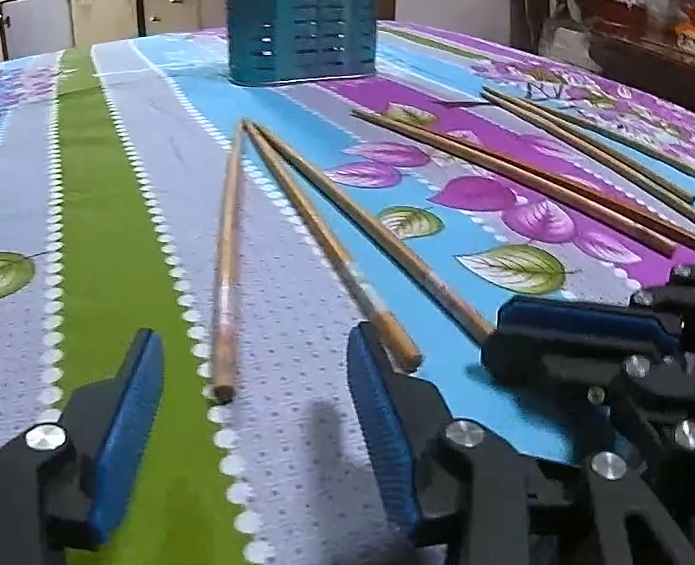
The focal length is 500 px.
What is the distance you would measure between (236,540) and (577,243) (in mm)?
192

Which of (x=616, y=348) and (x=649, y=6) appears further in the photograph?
(x=649, y=6)

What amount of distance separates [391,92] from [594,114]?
0.614ft

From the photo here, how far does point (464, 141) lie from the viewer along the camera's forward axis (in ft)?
0.994

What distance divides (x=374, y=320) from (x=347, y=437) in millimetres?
49

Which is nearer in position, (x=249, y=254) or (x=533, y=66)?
(x=249, y=254)

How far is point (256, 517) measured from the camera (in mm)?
108

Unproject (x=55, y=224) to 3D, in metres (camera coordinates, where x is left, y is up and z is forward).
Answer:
(0.135, 0.025, 0.204)

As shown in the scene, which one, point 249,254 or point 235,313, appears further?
point 249,254

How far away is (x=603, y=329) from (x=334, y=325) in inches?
3.41

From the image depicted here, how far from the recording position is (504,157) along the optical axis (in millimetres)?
287

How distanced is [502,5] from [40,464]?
2.047 metres

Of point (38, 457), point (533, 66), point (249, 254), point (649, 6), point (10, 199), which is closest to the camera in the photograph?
point (38, 457)

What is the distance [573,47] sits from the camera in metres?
1.656

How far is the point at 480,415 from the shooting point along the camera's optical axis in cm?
13.8

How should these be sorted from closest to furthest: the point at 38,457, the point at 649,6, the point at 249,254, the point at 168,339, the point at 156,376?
the point at 38,457 → the point at 156,376 → the point at 168,339 → the point at 249,254 → the point at 649,6

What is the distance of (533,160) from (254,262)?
200 millimetres

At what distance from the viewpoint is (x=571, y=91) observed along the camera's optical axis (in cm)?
45.1

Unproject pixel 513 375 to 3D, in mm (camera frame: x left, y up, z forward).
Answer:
(-51, -29, 146)

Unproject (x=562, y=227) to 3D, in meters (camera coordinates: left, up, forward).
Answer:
(-0.106, 0.024, 0.230)

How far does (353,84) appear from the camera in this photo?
416 millimetres

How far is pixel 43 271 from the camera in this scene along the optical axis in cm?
17.6

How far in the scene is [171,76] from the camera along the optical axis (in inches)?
16.41
